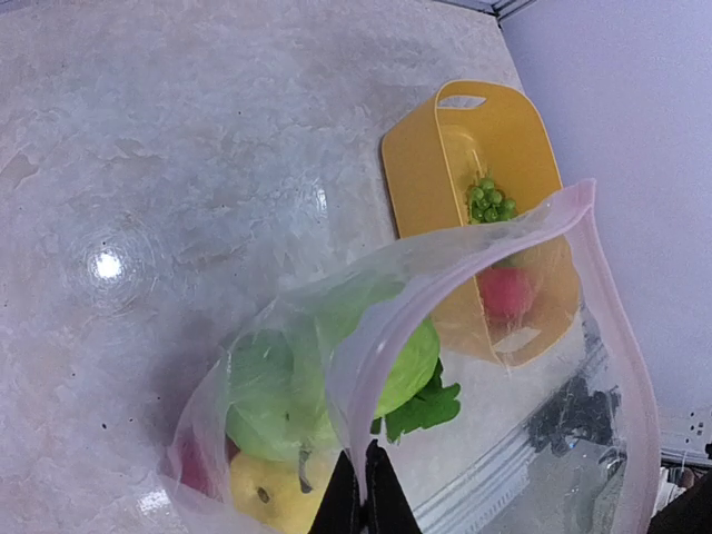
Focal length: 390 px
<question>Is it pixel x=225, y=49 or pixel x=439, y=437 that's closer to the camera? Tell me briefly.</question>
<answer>Pixel x=225, y=49 is the nearer one.</answer>
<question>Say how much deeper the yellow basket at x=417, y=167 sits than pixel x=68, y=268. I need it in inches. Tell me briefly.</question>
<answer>4.6 inches.</answer>
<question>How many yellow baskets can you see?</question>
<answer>One</answer>
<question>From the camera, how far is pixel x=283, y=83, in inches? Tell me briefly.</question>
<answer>About 15.6 inches from the camera.</answer>
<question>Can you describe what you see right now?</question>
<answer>I see a clear plastic bag with green, yellow and red items that look like produce in front of my gripper, beside a yellow basket on a pale, shiny surface.</answer>
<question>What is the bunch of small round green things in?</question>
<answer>It is in the yellow basket.</answer>
